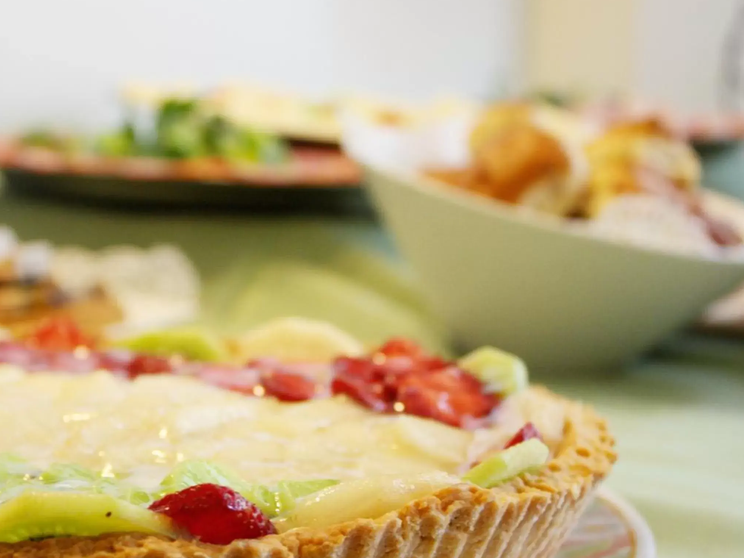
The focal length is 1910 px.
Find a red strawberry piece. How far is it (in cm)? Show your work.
Pixel: (214, 513)
Opposite edges: (153, 503), (274, 526)
Apparent span = sqrt((274 - 153)^2 + (526 - 503)^2) = 123 px
Physical span: about 2.9 cm
Distance = focal length * physical span / apparent span = 1910 * 2.9 / 123 = 45.0 cm
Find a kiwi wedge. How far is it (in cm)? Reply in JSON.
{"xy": [61, 519], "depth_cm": 44.5}
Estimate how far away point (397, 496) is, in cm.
46.7
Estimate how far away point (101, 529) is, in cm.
44.8
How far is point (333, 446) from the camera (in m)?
0.53
